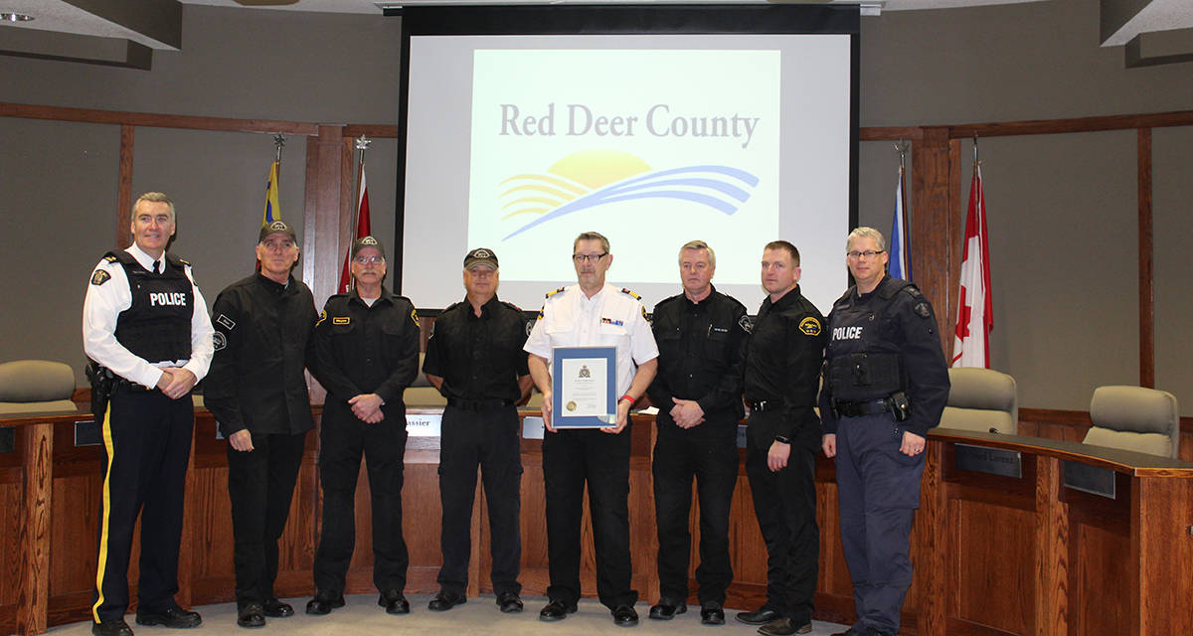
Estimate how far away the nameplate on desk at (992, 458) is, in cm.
373.4
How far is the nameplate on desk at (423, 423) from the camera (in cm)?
468.0
